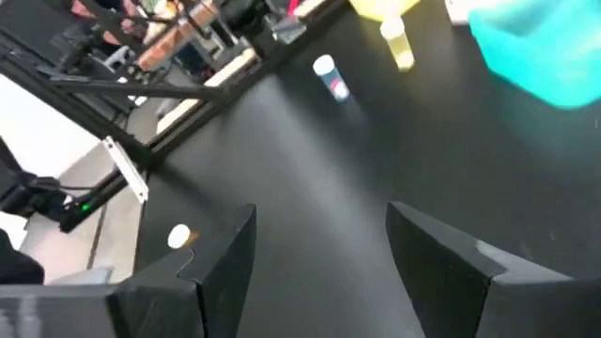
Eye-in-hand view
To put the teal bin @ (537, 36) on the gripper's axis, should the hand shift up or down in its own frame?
up
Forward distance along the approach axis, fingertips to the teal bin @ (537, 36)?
244 mm
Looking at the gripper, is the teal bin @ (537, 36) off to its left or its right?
right
